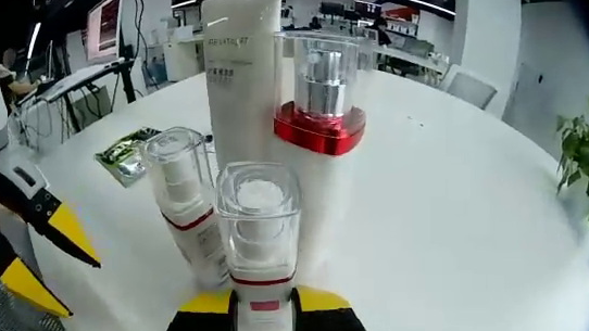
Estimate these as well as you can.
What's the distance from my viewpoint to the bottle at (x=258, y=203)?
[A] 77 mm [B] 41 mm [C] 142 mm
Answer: [A]
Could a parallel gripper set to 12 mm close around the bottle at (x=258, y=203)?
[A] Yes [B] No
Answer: [B]
